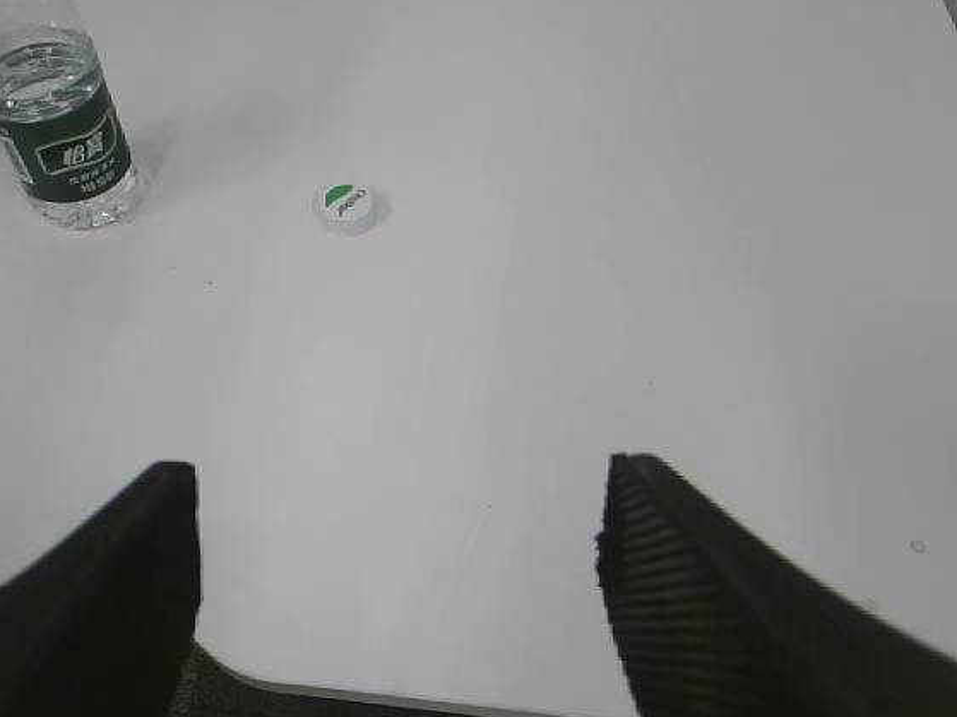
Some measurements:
Sideways move to line up with the bottle at (23,43), please.
[A] right 16 cm [B] left 16 cm
[B]
Along the gripper frame's vertical axis, how far is the bottle at (23,43) from where the gripper points?
[A] down 4 cm [B] up 4 cm
[B]
Distance from the end of the fingers to the white cap at (346,209), please.
[A] 127 cm [B] 66 cm [C] 35 cm
[C]
Quick check: fingertips to the bottle at (23,43), along the approach axis, how far?
[A] 30 cm [B] 208 cm [C] 109 cm [D] 57 cm
[A]
